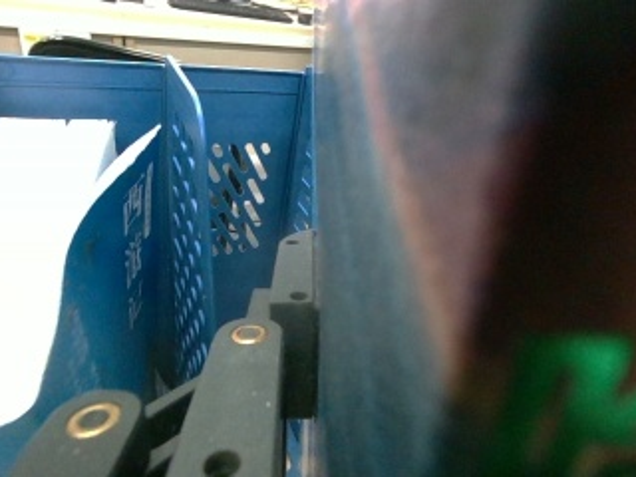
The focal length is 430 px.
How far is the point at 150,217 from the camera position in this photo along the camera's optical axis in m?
0.24

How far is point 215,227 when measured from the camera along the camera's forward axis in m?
0.30

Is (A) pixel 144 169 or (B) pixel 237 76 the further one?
(B) pixel 237 76

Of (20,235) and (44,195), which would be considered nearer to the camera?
(20,235)

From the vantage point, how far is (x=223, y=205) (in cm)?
29.3

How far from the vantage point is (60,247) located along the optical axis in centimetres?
13.5

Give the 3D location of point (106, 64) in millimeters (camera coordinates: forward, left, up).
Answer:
(217, 108, 89)

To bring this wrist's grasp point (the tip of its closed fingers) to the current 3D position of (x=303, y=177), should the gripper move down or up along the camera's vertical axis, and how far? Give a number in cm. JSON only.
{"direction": "up", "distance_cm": 4.7}

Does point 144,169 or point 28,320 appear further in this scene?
point 144,169

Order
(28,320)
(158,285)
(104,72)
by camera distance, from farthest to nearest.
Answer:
(158,285) > (104,72) > (28,320)

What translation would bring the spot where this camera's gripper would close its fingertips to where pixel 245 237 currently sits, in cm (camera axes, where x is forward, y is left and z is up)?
(20.1, 6.1, 0.8)

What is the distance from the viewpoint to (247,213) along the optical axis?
0.30m

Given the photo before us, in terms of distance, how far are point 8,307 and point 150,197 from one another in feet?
0.42

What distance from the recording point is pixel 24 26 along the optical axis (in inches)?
46.01

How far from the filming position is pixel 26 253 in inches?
5.12

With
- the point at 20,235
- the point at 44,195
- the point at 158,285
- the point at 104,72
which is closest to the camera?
the point at 20,235

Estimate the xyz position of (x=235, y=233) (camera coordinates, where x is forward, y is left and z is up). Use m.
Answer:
(0.312, 0.060, 0.004)

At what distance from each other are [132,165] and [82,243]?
2.08 inches

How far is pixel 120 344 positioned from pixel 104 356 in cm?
3.4

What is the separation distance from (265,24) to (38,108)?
1504 mm

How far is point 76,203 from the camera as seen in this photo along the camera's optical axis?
0.16 metres

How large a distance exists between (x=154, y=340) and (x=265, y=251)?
10.1cm

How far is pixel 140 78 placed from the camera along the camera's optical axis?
0.740ft

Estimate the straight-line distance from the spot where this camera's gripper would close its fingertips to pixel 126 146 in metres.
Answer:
0.18

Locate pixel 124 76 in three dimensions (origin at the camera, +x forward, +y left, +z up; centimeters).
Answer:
(22.2, 10.1, 8.5)

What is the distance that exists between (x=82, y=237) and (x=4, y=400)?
69 millimetres
